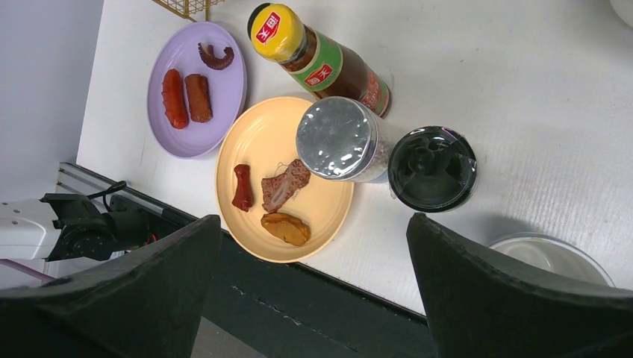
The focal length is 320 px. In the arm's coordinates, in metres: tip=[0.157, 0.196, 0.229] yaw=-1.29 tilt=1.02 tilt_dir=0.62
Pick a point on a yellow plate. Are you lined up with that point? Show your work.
Yellow plate: pixel (257, 145)
Where the gripper would land if lowered straight down: (414, 208)
Gap right in the image ≈ -0.200 m
Gap up in the image ≈ 0.081 m
Image right, in the arm's axes = (cos(yaw), sin(yaw)) = (cos(-1.29), sin(-1.29)) = (0.277, -0.961)
Image up, in the arm's axes = (-sin(yaw), cos(yaw)) = (0.961, 0.277)
Move = gap right × image right + gap up × image up = -0.200 × (0.277, -0.961) + 0.081 × (0.961, 0.277) = (0.022, 0.215) m
Goal = tip + move = (0.157, 0.196) + (0.022, 0.215) = (0.179, 0.411) m
Length of the move = √(0.022² + 0.215²) = 0.216 m
Lined up (within 0.02 m)? 0.216 ≥ 0.02, so no
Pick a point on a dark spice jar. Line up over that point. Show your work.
Dark spice jar: pixel (328, 68)
Where the gripper would land if lowered straight down: (414, 208)
Gap right in the image ≈ -0.029 m
Gap up in the image ≈ 0.104 m
Image right, in the arm's axes = (cos(yaw), sin(yaw)) = (cos(-1.29), sin(-1.29)) = (0.277, -0.961)
Image up, in the arm's axes = (-sin(yaw), cos(yaw)) = (0.961, 0.277)
Move = gap right × image right + gap up × image up = -0.029 × (0.277, -0.961) + 0.104 × (0.961, 0.277) = (0.092, 0.057) m
Goal = tip + move = (0.157, 0.196) + (0.092, 0.057) = (0.249, 0.253) m
Length of the move = √(0.092² + 0.057²) = 0.108 m
Lined up before moving (within 0.02 m)? 0.108 ≥ 0.02, so no
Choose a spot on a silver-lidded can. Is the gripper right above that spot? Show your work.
Silver-lidded can: pixel (345, 138)
Where the gripper would land if lowered straight down: (414, 208)
Gap right in the image ≈ -0.012 m
Gap up in the image ≈ 0.050 m
Image right, in the arm's axes = (cos(yaw), sin(yaw)) = (cos(-1.29), sin(-1.29)) = (0.277, -0.961)
Image up, in the arm's axes = (-sin(yaw), cos(yaw)) = (0.961, 0.277)
Move = gap right × image right + gap up × image up = -0.012 × (0.277, -0.961) + 0.050 × (0.961, 0.277) = (0.045, 0.025) m
Goal = tip + move = (0.157, 0.196) + (0.045, 0.025) = (0.202, 0.221) m
Length of the move = √(0.045² + 0.025²) = 0.051 m
Lined up (within 0.02 m)? 0.051 ≥ 0.02, so no
